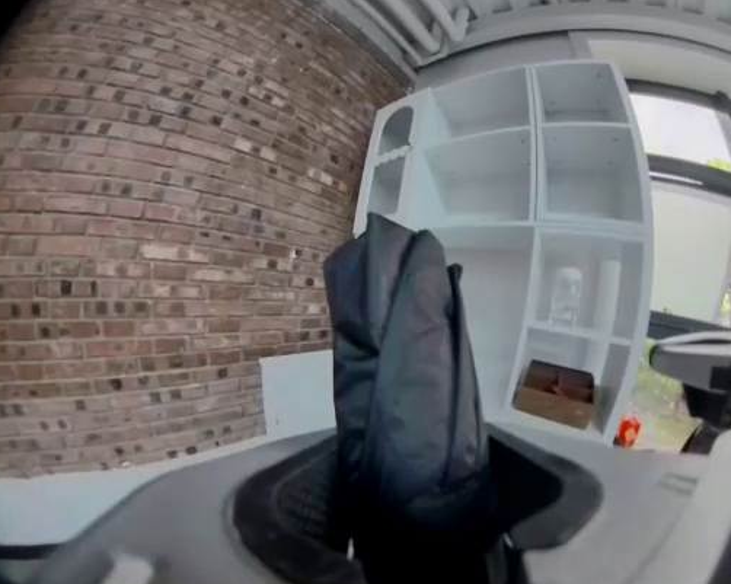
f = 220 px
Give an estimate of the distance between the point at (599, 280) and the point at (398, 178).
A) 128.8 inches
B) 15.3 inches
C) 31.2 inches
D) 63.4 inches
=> C) 31.2 inches
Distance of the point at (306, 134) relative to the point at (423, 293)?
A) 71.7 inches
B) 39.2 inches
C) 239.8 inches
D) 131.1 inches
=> B) 39.2 inches
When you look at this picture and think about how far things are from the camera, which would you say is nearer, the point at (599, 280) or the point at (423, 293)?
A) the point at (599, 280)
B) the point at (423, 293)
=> B) the point at (423, 293)
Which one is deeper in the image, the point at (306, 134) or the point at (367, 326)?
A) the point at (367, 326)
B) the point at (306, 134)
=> B) the point at (306, 134)
